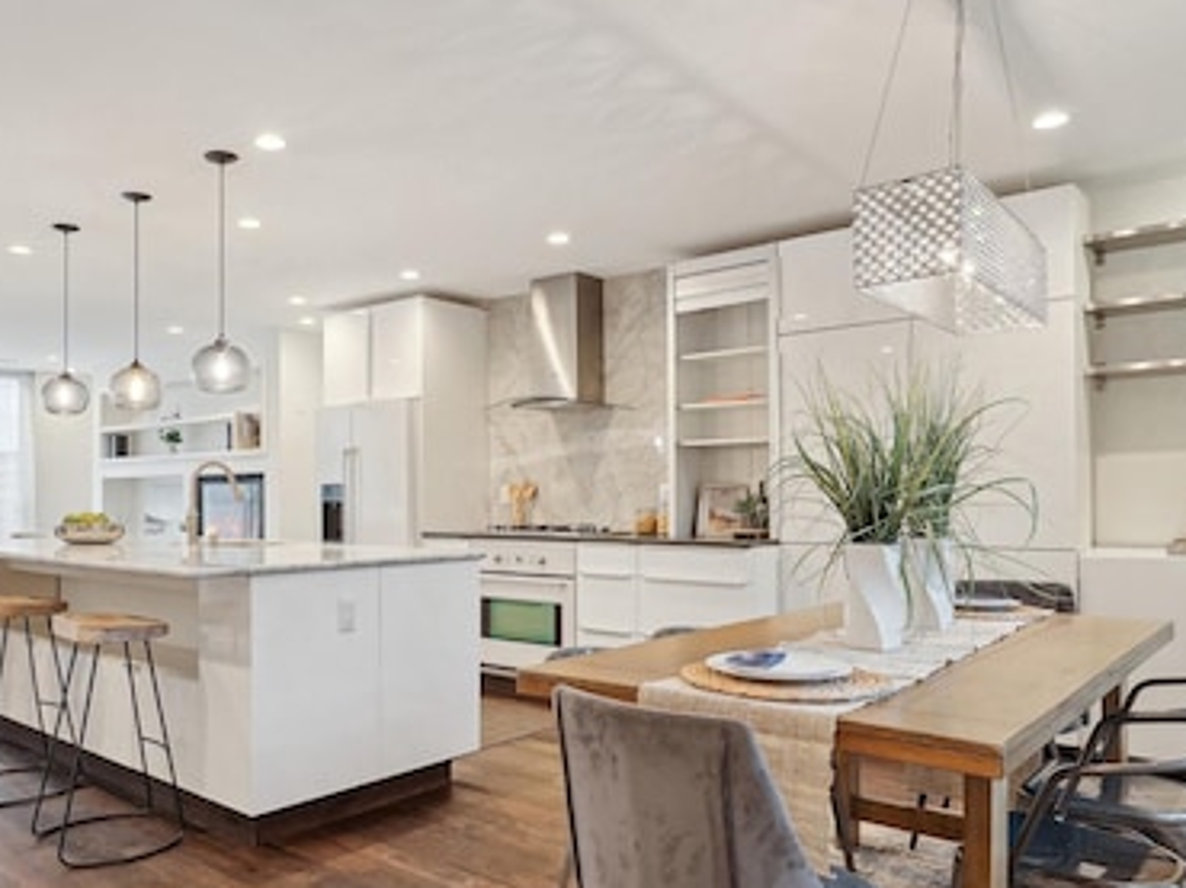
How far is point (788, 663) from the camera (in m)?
1.89
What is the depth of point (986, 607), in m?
2.87
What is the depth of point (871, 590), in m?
2.18
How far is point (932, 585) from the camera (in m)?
2.40
